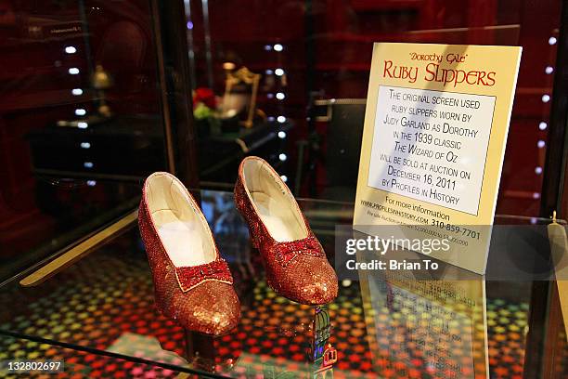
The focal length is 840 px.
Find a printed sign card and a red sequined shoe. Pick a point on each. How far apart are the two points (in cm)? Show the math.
Printed sign card: pixel (435, 144), depth ≈ 99.3 cm
Red sequined shoe: pixel (185, 258), depth ≈ 97.2 cm
Difference in the image plane ≈ 32.1 cm
Depth difference = 99.3 − 97.2 = 2.1 cm
Straight-line distance = √(difference in the image plane² + depth difference²) = √(32.1² + 2.1²) = 32.2 cm
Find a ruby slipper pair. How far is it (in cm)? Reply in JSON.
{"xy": [201, 257], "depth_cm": 97.6}
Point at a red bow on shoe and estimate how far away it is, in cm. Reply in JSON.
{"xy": [203, 274], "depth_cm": 90.1}
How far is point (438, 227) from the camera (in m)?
1.000
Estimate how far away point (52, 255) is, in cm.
110.1
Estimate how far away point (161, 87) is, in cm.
119.0
